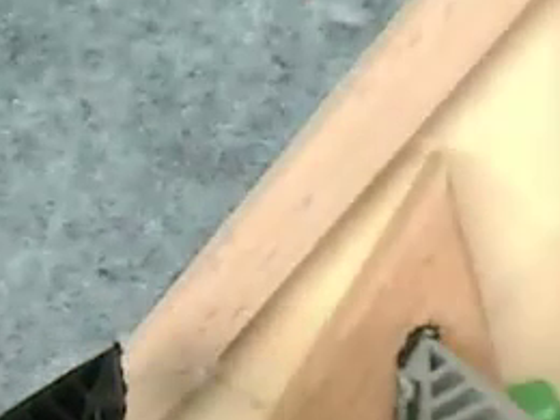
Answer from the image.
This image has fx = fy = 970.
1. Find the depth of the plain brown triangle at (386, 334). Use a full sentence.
The z-distance from the camera to the plain brown triangle at (386, 334) is 12.5 cm.
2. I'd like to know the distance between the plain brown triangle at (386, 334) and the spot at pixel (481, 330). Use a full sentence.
Taking depth into account, the plain brown triangle at (386, 334) and the spot at pixel (481, 330) are 1.2 cm apart.
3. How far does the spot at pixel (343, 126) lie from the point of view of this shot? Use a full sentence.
By my estimate, the spot at pixel (343, 126) is 11.6 cm from the camera.
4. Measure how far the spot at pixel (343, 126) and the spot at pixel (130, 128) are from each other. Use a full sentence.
The vector from the spot at pixel (343, 126) to the spot at pixel (130, 128) has a length of 2.8 cm.
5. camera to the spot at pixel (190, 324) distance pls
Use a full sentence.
From the viewpoint of this photo, the spot at pixel (190, 324) is 12.5 cm away.
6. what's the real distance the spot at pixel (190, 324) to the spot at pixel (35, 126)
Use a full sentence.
The estimated distance from the spot at pixel (35, 126) to the spot at pixel (190, 324) is 3.3 cm.
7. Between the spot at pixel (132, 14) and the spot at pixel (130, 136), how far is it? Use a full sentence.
The Euclidean distance from the spot at pixel (130, 136) to the spot at pixel (132, 14) measures 1.6 cm.
